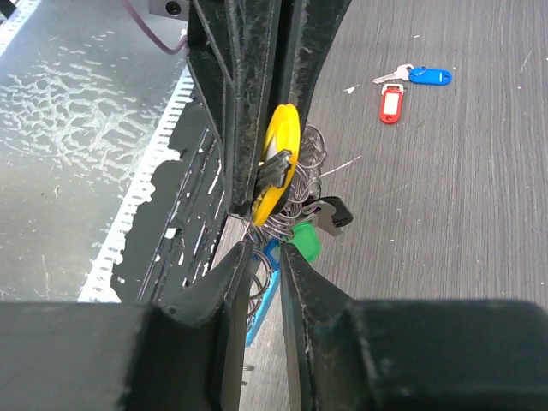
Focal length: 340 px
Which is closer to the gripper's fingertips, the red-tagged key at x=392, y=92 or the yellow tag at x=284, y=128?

the yellow tag

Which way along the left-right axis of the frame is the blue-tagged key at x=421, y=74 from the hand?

right

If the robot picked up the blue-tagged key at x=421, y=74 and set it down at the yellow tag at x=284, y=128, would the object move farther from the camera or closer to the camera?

closer

